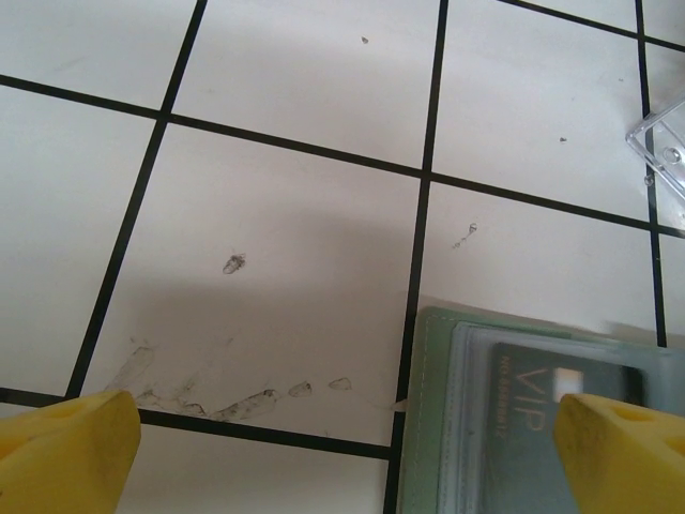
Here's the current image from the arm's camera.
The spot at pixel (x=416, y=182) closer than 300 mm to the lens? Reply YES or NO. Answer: YES
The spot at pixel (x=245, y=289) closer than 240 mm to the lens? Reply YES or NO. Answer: YES
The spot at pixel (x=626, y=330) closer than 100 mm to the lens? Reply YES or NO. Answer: NO
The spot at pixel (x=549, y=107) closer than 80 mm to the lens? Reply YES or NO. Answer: NO
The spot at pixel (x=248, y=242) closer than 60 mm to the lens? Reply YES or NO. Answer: NO
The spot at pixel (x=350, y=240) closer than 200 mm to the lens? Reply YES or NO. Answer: YES
